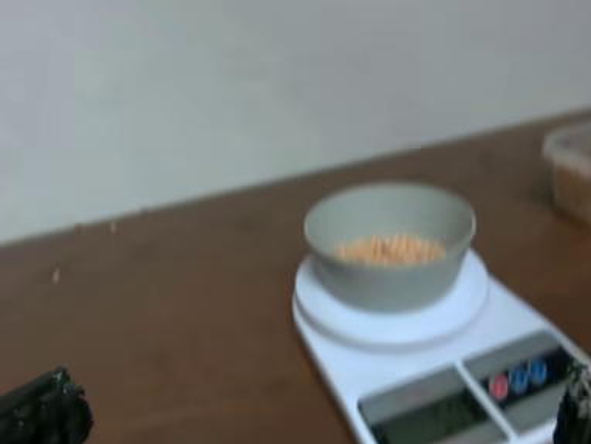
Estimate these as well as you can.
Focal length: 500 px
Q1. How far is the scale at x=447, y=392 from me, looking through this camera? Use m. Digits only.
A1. 0.296

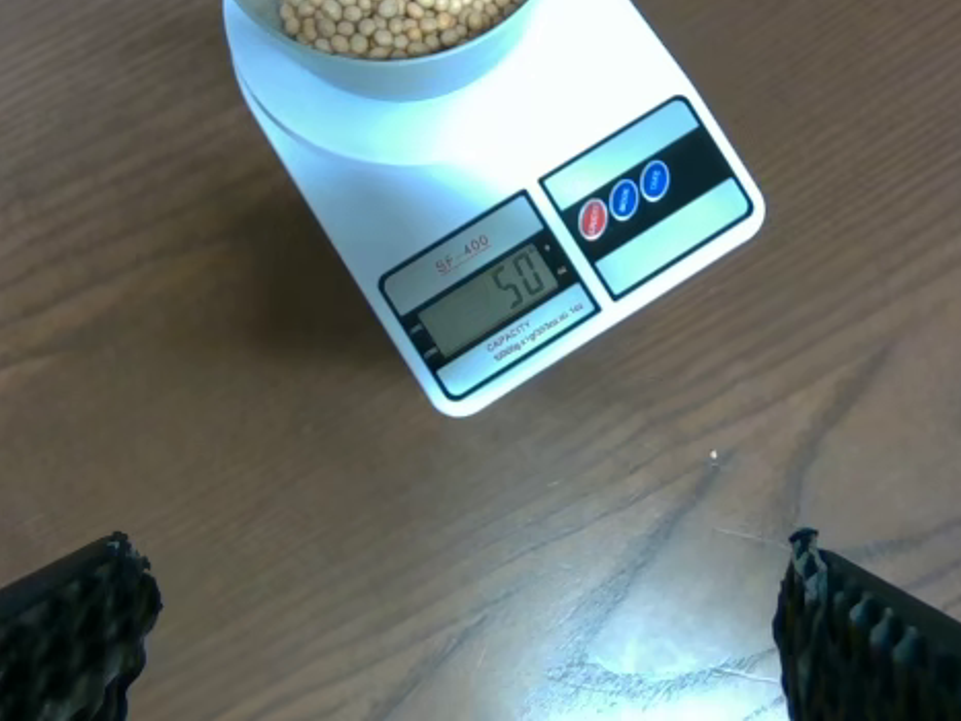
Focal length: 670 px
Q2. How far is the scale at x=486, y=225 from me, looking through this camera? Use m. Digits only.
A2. 0.255

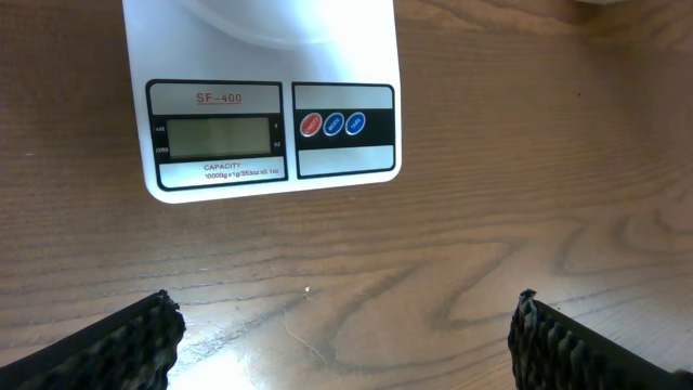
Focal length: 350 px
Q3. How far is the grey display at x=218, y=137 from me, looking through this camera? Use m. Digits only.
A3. 0.186

